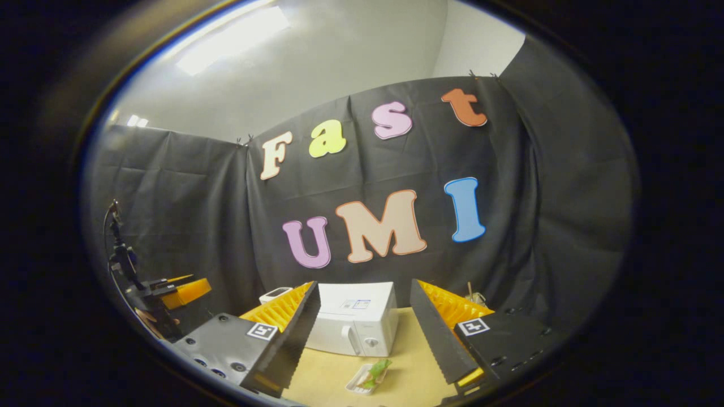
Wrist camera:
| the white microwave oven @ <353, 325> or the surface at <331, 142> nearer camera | The white microwave oven @ <353, 325> |
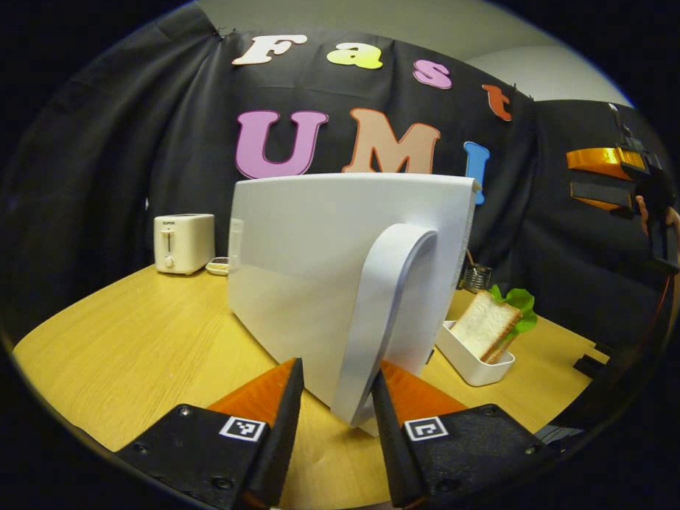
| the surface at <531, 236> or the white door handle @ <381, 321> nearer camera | The white door handle @ <381, 321> |
